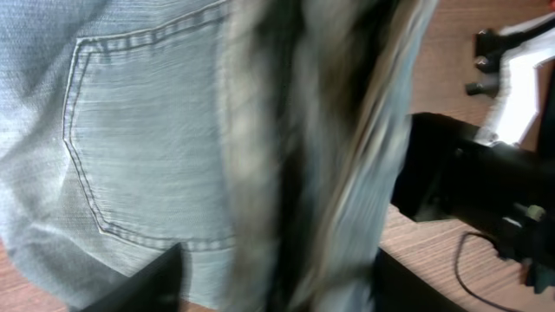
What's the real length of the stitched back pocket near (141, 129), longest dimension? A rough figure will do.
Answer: 0.15 m
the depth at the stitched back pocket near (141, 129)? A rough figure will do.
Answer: 0.20 m
